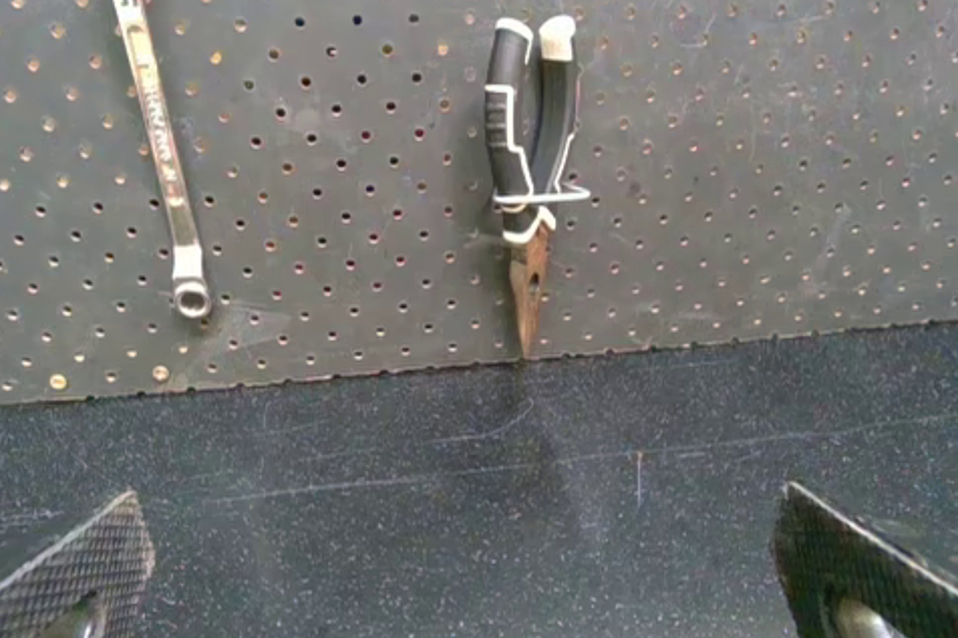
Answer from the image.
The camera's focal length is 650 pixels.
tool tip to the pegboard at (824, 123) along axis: 28.8 centimetres
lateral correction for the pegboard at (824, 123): Right
